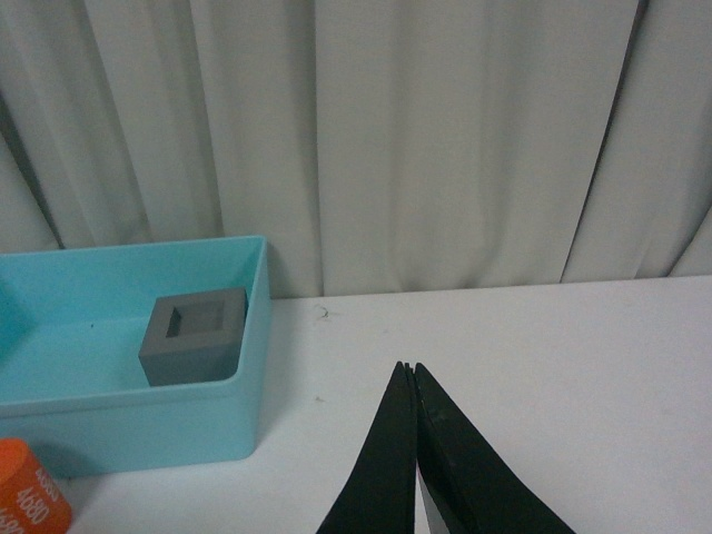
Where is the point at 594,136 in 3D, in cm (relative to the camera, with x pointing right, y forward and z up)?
(25.4, 46.9, 14.5)

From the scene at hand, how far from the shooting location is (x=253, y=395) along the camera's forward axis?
0.388m

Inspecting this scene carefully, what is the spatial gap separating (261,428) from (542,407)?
271mm

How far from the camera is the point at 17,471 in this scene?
29.0cm

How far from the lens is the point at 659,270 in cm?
60.9

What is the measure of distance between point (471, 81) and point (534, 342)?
29.3 cm

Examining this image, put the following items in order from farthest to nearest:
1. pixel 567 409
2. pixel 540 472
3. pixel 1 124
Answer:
pixel 1 124
pixel 567 409
pixel 540 472

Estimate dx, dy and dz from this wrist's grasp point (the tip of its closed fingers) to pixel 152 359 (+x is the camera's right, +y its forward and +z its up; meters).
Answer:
(-0.184, 0.280, -0.053)

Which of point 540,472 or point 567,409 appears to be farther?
point 567,409

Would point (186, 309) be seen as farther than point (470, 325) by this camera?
No

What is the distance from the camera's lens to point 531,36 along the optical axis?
0.420 metres

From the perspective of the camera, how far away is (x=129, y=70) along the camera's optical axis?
41.5cm

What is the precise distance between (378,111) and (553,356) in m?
0.324

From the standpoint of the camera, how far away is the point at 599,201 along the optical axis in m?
0.524

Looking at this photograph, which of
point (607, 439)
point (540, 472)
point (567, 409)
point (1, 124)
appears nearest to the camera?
point (540, 472)

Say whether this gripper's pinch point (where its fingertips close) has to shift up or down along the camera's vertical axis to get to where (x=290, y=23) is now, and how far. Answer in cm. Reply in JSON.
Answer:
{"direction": "up", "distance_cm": 25.1}

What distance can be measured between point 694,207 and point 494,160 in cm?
27.9

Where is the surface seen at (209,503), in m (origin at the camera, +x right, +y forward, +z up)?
(-0.119, 0.355, -0.187)

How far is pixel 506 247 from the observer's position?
0.563 metres

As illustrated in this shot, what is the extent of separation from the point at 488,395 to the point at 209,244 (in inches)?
13.71

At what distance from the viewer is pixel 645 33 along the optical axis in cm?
41.7

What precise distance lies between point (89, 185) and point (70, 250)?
8.4 cm

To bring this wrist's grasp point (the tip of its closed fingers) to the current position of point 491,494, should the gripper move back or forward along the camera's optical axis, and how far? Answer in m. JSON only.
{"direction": "back", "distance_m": 0.038}

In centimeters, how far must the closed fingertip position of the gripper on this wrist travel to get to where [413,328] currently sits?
43.8

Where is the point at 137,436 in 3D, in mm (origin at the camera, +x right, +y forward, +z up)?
(-175, 350, -131)

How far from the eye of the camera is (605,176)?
503mm

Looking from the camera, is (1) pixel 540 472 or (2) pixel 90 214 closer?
(1) pixel 540 472
